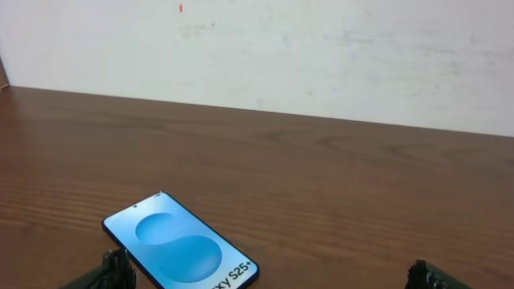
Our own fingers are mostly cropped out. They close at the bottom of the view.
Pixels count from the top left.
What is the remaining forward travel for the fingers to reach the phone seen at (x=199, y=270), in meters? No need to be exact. around 0.15 meters
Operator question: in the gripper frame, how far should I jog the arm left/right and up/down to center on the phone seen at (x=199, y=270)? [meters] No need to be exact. left by 0.06 meters; down by 0.14 meters
